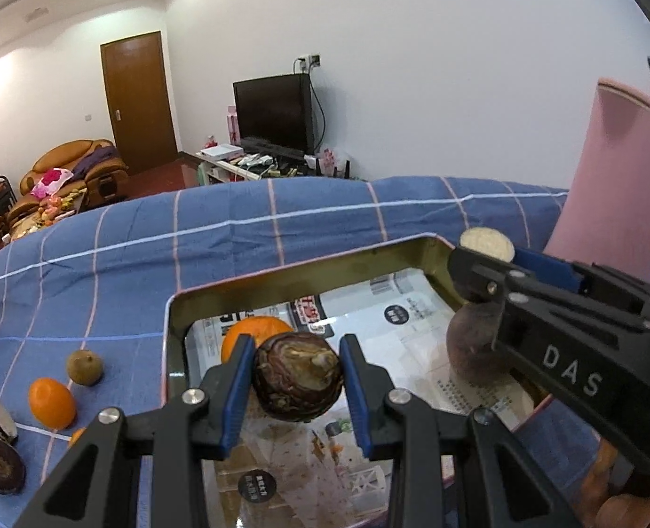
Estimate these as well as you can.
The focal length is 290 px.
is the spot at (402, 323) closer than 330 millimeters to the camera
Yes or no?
yes

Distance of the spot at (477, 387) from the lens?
From where the picture was taken, the spot at (477, 387) is about 151 millimeters away.

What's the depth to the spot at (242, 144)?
Relative to the camera, the spot at (242, 144) sits at a depth of 1873 millimeters.

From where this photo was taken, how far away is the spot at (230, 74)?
The z-distance from the camera to the spot at (230, 74) is 1925 millimeters.

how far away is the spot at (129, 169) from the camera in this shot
Along the camera's viewing axis, the spot at (129, 169) is 3200 millimeters out.

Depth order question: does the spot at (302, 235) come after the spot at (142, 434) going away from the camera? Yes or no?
yes

